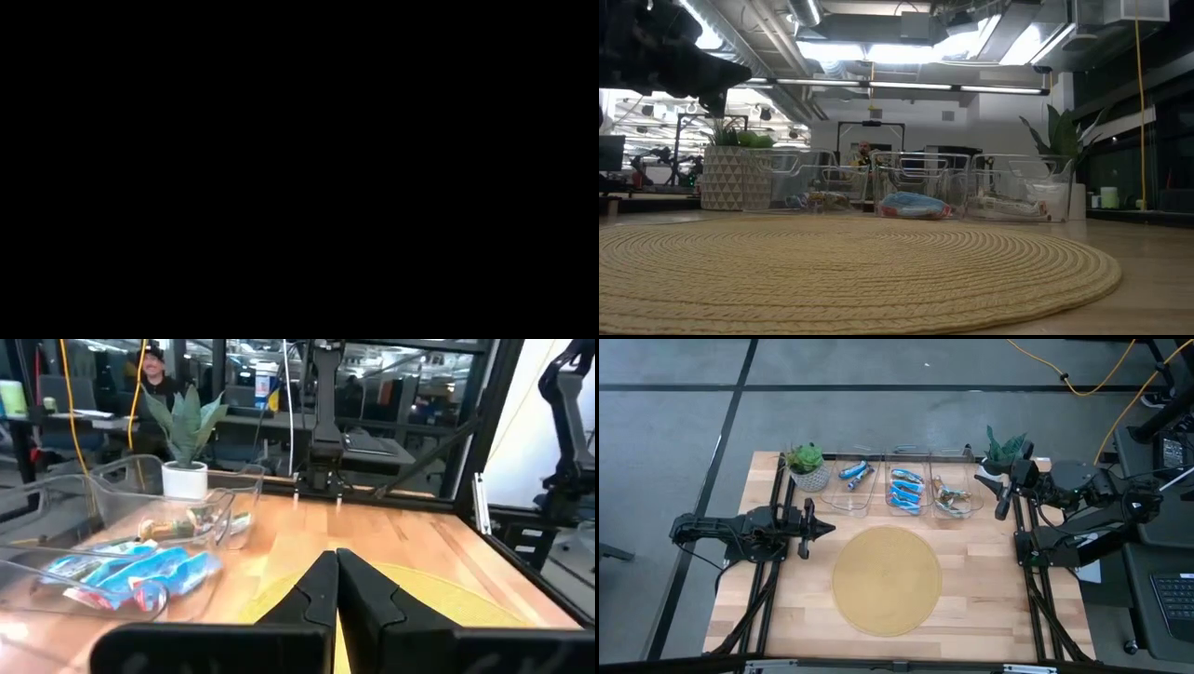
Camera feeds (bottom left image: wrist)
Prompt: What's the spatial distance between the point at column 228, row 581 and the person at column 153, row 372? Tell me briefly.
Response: I'd say 2.5 m.

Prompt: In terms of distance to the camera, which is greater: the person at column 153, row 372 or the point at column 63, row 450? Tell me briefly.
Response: Looks like the point at column 63, row 450.

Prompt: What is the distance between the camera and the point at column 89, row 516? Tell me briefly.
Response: Close to 0.5 m.

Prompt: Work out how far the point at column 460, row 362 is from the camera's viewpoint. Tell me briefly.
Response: Roughly 3.1 m.

